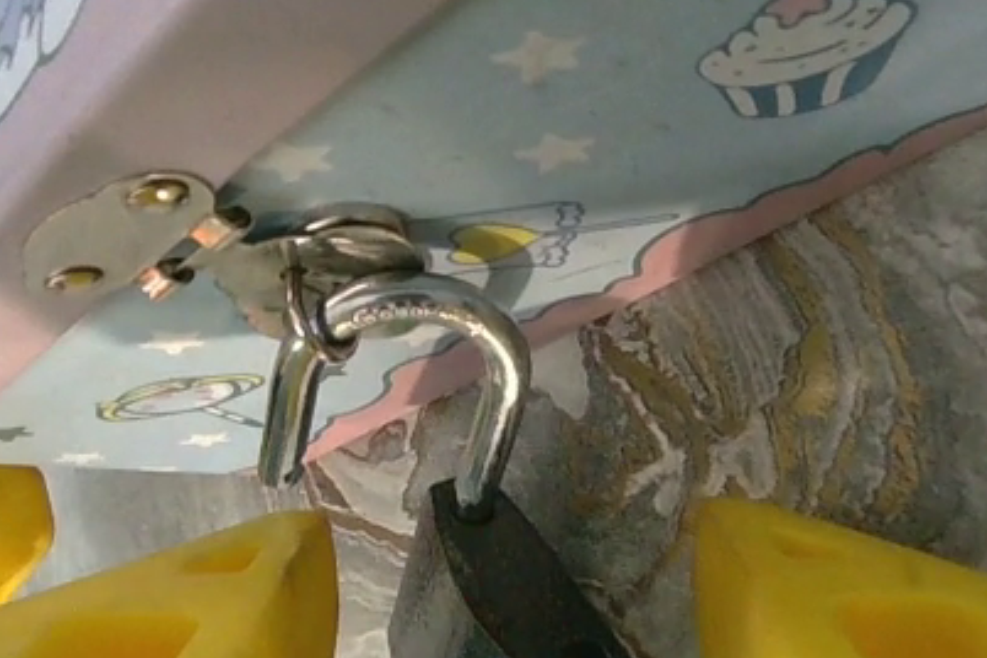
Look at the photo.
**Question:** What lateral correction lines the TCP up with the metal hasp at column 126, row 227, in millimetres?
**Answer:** left 32

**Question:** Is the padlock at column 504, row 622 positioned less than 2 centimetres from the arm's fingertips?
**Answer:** Yes.

